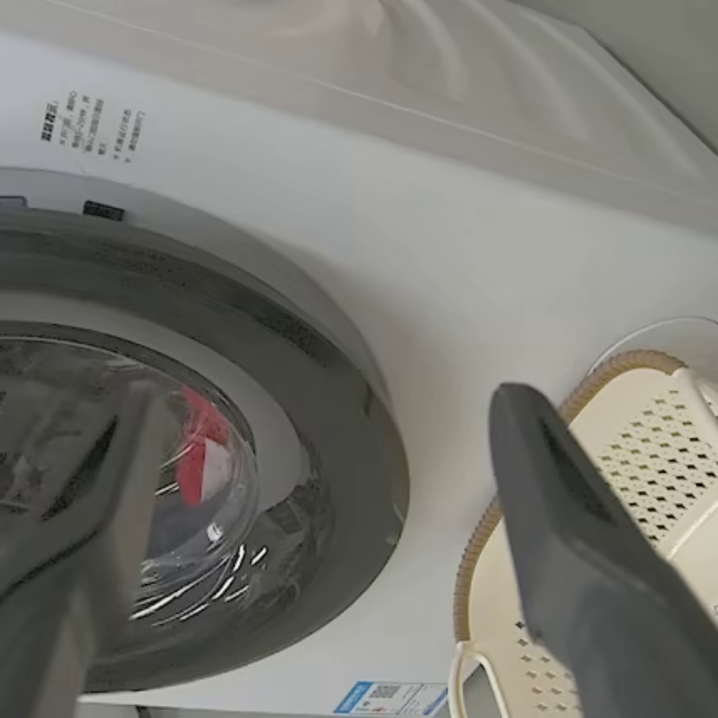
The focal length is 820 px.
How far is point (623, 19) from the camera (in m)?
0.812
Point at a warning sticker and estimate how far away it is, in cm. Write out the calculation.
Location: (89, 126)
Endpoints: (44, 112), (141, 139)
Size in pixels = √((141 − 44)² + (139 − 112)²) = 101 px
True size ≈ 4.7 cm
Distance = focal length × true size / size in pixels = 820 × 4.7 / 101 = 38.2 cm
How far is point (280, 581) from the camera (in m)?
0.614
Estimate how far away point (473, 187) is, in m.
0.447
